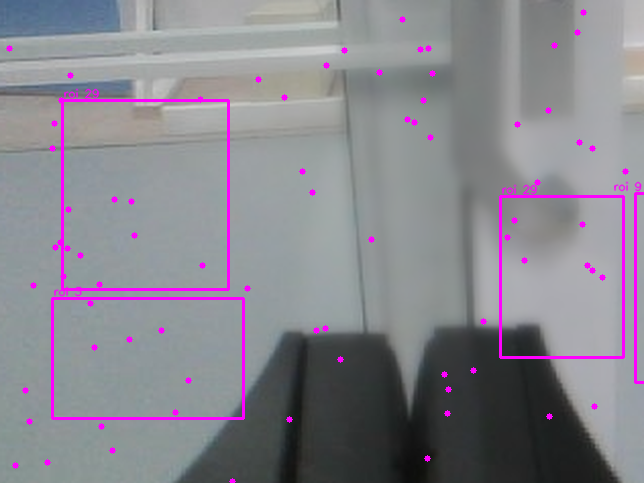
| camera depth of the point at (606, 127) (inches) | 19.7 |
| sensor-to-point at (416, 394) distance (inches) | 4.0 |
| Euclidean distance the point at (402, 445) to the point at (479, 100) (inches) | 14.4 |
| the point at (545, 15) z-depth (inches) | 18.8 |
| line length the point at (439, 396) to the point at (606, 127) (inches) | 17.0 |
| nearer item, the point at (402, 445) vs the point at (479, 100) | point at (402, 445) |
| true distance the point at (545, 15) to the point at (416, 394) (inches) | 16.0 |
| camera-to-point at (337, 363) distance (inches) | 4.2 |
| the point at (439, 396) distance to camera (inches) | 3.9 |
